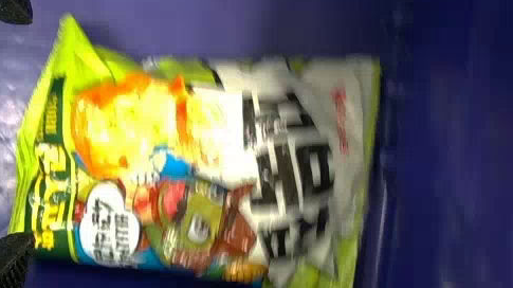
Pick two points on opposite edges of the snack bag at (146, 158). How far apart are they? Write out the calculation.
Physical size ≈ 23.4 cm
Opposite edges: (17, 140), (367, 190)
Apparent size = √((367 − 17)² + (190 − 140)²) = 354 px
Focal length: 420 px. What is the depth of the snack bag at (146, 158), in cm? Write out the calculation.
Depth = focal length × physical size ÷ apparent size = 420 × 23.4 ÷ 354 = 27.8 cm
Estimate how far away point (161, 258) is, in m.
0.249
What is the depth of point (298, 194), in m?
0.252
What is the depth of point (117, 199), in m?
0.255
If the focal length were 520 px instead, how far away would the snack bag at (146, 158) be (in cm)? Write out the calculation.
Depth = focal length × physical size ÷ apparent size = 520 × 23.4 ÷ 354 = 34.4 cm
